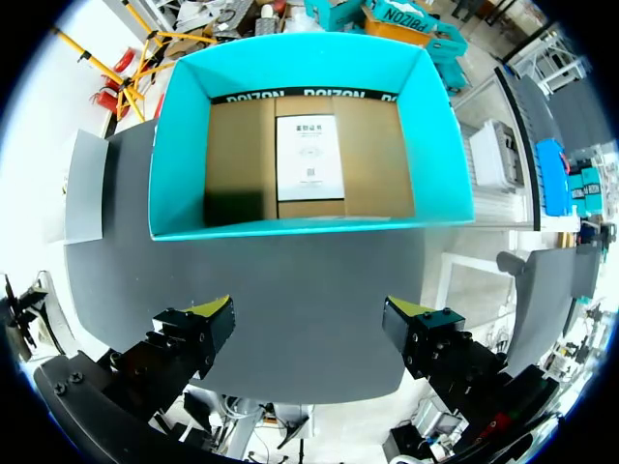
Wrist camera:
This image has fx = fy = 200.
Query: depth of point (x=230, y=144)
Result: 34.4 cm
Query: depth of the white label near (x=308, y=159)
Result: 34.6 cm
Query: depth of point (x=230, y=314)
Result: 10.7 cm
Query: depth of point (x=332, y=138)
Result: 34.5 cm
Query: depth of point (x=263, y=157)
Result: 34.6 cm
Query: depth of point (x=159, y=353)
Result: 4.9 cm
